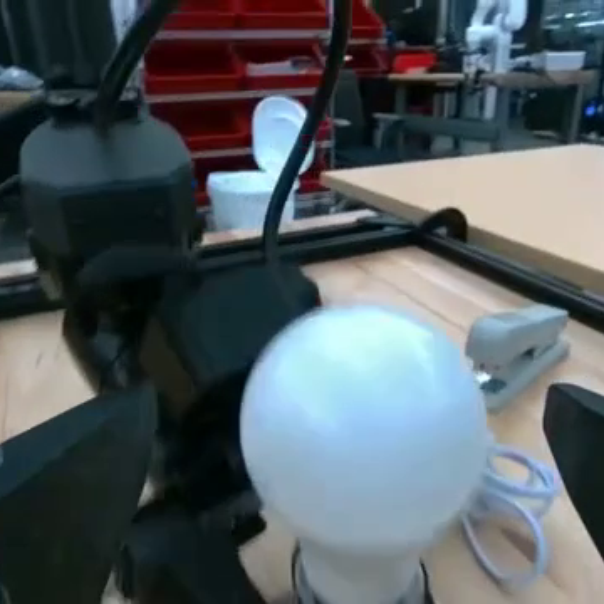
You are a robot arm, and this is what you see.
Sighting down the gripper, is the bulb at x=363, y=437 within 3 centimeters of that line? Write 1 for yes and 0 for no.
1

